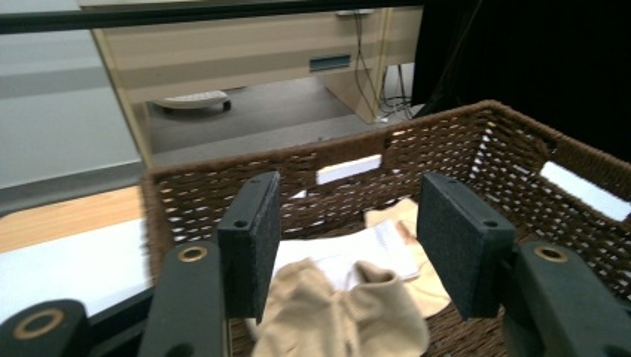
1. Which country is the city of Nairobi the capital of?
Nairobi is the capital of Kenya.
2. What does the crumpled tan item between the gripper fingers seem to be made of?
It seems to be made of soft fabric.
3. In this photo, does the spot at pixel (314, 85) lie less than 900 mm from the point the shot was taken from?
no
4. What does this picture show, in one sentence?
It shows a dark two-fingered gripper above a brown woven basket with tan and white fabric inside.
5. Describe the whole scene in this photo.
A robot gripper with two dark fingers reaches over a brown woven basket that holds tan and white cloth. The basket sits on a light surface. Behind it are pale furniture panels, a grey floor and some cables.
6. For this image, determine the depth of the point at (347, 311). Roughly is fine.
233 mm
